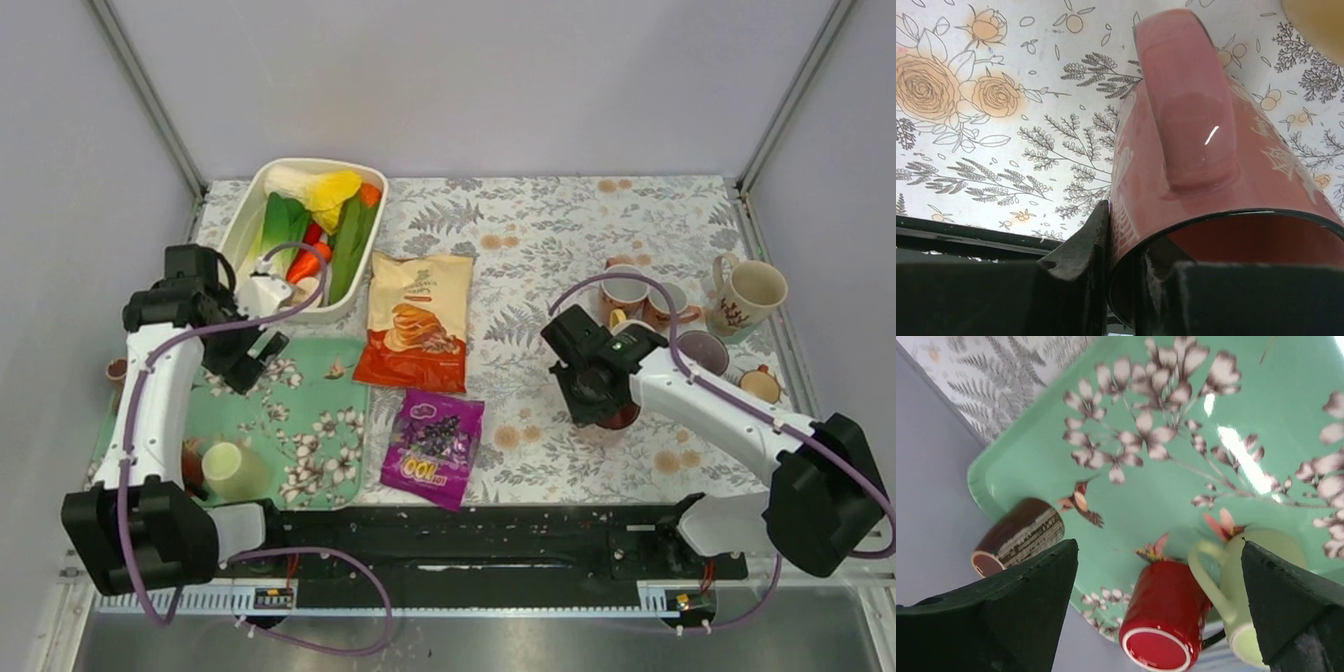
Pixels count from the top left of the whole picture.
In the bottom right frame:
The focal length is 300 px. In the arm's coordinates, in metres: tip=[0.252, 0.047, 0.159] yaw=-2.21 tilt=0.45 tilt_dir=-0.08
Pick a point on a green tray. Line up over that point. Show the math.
Green tray: at (1284, 427)
Spot straight below the gripper: (1199, 454)
Error right in the image ≈ 0.068 m
Error up in the image ≈ 0.029 m
Image right, in the arm's axes = (cos(yaw), sin(yaw)) = (cos(-2.21), sin(-2.21)) = (-0.597, -0.803)
Image up, in the arm's axes = (-sin(yaw), cos(yaw)) = (0.803, -0.597)
Move = error right × image right + error up × image up = 0.068 × (-0.597, -0.803) + 0.029 × (0.803, -0.597) = (-0.017, -0.072) m
Goal = tip + move = (0.252, 0.047) + (-0.017, -0.072) = (0.235, -0.025) m
Length of the move = √((-0.017)² + (-0.072)²) = 0.074 m
Lined up already (within 0.02 m)? 0.074 ≥ 0.02, so no
